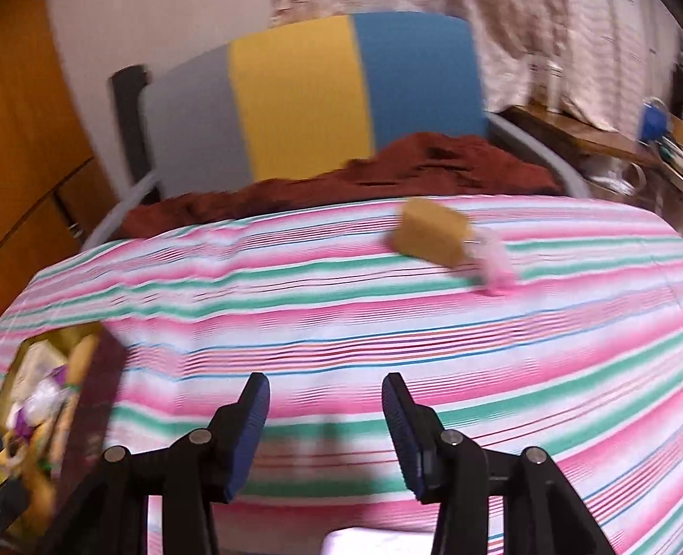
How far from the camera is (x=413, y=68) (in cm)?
70.4

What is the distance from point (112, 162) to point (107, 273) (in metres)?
1.141

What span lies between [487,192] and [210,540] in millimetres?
632

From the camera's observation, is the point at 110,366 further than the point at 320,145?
No

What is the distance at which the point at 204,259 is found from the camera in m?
0.372

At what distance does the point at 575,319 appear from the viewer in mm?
233

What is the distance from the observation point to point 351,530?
131 mm

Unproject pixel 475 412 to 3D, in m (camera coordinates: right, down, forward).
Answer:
(0.104, 0.100, 0.192)

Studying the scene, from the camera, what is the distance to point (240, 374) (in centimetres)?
24.0

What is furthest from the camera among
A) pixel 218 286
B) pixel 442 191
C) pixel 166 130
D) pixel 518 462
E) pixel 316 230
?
pixel 166 130

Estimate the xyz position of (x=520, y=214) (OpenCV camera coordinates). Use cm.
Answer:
(25.3, -9.3, 36.0)

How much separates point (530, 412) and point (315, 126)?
86.3 centimetres

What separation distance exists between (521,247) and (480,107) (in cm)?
70.8

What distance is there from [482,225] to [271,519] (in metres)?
0.385

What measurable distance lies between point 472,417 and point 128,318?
15.58 inches

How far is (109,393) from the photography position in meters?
0.219

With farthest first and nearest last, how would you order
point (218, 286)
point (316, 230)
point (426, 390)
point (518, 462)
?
point (316, 230)
point (218, 286)
point (426, 390)
point (518, 462)

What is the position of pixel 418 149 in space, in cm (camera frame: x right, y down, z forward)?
(14.9, -24.7, 52.2)

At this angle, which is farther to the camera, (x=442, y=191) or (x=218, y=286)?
(x=442, y=191)

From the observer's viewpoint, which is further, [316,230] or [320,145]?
[320,145]

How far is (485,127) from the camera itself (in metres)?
0.790

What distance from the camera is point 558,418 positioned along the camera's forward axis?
171 millimetres

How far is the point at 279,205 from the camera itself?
43.4 centimetres
